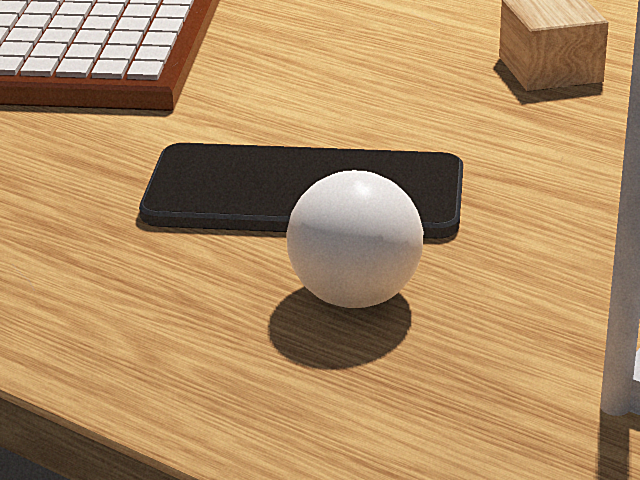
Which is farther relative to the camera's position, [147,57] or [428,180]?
[147,57]

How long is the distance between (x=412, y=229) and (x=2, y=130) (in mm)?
267

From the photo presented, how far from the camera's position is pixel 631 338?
57.8 cm

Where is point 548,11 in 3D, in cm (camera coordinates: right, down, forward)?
(12.1, -12.1, 83.7)

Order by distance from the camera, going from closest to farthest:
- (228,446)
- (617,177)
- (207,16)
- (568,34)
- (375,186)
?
(228,446) → (375,186) → (617,177) → (568,34) → (207,16)

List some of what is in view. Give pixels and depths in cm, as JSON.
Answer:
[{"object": "ball", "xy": [354, 239], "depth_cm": 62.5}]

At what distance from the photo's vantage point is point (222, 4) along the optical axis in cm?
94.5

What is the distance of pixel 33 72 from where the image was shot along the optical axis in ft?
2.72

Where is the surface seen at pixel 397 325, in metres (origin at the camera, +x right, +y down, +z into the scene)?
(0.032, 0.035, 0.650)

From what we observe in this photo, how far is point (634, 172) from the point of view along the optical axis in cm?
54.3

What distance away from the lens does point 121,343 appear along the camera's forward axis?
642mm

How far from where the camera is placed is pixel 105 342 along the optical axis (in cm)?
64.3

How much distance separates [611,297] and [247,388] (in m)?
0.14

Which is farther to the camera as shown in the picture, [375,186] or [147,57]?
[147,57]

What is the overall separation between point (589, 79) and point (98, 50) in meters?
0.26

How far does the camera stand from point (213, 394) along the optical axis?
24.06 inches

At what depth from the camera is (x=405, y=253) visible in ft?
2.08

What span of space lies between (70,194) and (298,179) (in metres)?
0.11
